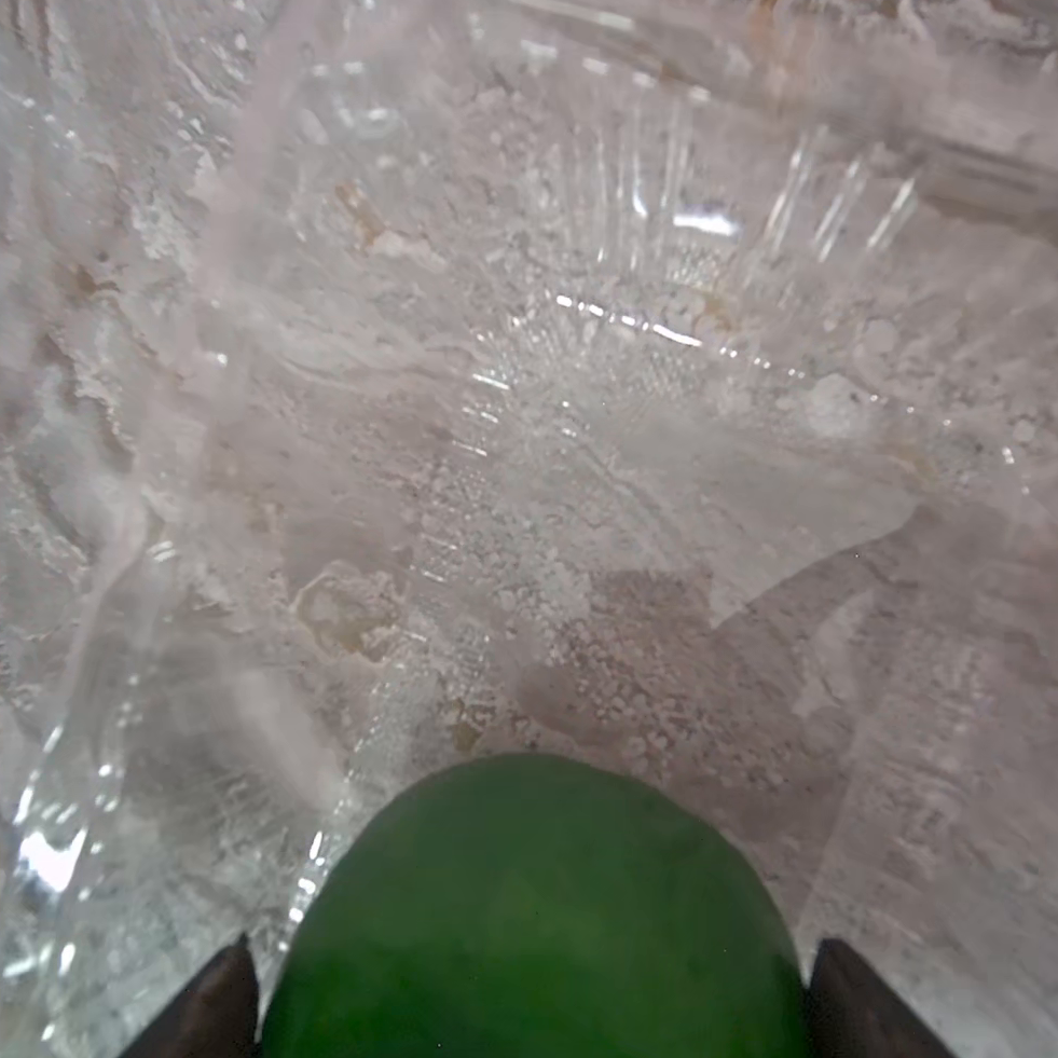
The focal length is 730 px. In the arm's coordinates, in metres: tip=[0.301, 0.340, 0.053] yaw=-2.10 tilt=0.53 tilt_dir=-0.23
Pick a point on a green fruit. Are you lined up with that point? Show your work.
Green fruit: at (538, 1039)
Where the gripper would land: (525, 985)
Gap right in the picture: about 0.005 m
Gap up in the picture: about 0.004 m
Picture right, in the arm's axes = (cos(yaw), sin(yaw)) = (cos(-2.10), sin(-2.10)) = (-0.505, -0.863)
Picture up, in the arm's axes = (-sin(yaw), cos(yaw)) = (0.863, -0.505)
Move = gap right * picture right + gap up * picture up = 0.005 * (-0.505, -0.863) + 0.004 * (0.863, -0.505) = (0.001, -0.006) m
New position = tip + move = (0.301, 0.340) + (0.001, -0.006) = (0.302, 0.334) m
Length of the move = sqrt(0.001^2 + (-0.006)^2) = 0.006 m
Lined up (within 0.02 m)? 0.006 < 0.02, so yes
